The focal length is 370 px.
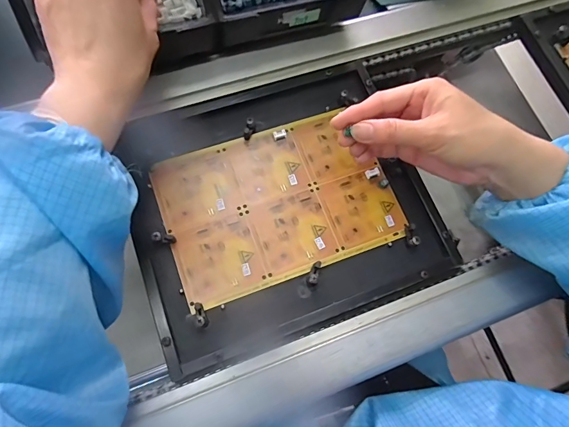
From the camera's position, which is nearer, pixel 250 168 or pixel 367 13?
pixel 250 168

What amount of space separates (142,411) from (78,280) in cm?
12.5

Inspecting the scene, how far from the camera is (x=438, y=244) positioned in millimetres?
343

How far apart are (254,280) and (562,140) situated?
11.15 inches

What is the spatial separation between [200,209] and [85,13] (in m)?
0.169

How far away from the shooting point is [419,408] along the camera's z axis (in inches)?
12.16

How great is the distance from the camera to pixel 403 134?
289mm

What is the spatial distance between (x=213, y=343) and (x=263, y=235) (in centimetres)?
10.1

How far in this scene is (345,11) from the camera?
36.8cm

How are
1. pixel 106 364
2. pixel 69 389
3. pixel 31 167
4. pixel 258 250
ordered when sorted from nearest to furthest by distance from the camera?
1. pixel 31 167
2. pixel 69 389
3. pixel 106 364
4. pixel 258 250

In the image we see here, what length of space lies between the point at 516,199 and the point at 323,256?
0.160 metres

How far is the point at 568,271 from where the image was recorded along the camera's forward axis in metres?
0.275

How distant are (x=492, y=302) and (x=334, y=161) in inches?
7.41

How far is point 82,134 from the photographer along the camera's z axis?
0.714 ft

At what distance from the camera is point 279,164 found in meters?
0.355

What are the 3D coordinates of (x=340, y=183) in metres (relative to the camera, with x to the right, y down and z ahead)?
(0.053, -0.029, 0.356)

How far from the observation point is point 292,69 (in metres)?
0.389

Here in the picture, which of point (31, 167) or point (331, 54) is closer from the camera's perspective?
point (31, 167)

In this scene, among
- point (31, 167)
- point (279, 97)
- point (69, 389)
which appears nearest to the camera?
point (31, 167)

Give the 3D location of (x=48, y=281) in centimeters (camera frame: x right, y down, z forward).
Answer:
(-13.6, 3.9, 20.6)

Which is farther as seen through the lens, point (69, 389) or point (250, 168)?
point (250, 168)

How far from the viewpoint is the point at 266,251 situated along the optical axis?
1.077ft

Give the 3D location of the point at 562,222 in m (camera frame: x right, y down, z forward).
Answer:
(0.195, 0.006, 0.267)
